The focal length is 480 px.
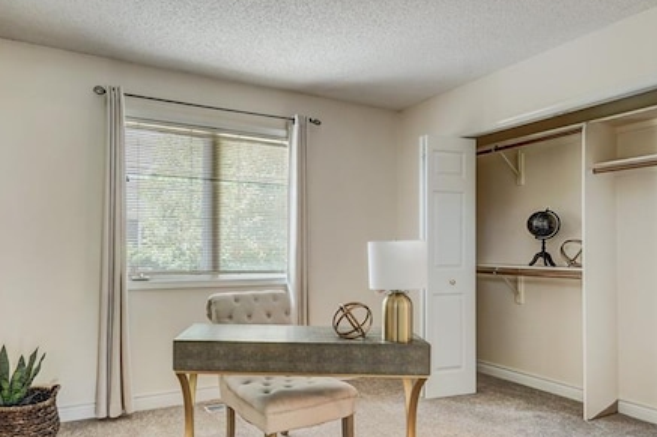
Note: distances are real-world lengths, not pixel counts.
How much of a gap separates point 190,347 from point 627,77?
3016 millimetres

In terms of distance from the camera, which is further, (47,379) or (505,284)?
(505,284)

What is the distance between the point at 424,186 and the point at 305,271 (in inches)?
47.5

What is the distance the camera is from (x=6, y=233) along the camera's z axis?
2956 mm

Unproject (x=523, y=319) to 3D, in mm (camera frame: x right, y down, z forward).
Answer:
(1781, 942, 4574)

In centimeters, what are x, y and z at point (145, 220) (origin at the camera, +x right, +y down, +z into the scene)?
(-141, 1, 351)

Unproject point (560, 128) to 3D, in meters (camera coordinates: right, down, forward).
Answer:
(1.83, -0.71, 4.11)

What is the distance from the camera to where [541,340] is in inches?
173

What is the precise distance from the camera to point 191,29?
120 inches

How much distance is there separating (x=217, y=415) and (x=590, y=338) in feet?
9.01

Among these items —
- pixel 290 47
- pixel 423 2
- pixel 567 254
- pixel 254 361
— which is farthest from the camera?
pixel 567 254

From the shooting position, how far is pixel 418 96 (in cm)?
459

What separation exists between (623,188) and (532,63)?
1157 millimetres

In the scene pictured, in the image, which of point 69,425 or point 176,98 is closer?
point 69,425

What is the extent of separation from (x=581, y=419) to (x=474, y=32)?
2.79 meters

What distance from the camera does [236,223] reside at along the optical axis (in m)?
3.95

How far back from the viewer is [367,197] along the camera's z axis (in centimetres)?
469

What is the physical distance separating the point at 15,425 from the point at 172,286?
4.57ft

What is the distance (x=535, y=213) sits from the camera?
4320 mm

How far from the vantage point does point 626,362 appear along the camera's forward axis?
12.4 feet

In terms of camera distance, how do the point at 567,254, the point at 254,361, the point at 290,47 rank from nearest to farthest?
the point at 254,361 < the point at 290,47 < the point at 567,254

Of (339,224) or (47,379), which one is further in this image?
(339,224)

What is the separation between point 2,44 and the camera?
9.93ft
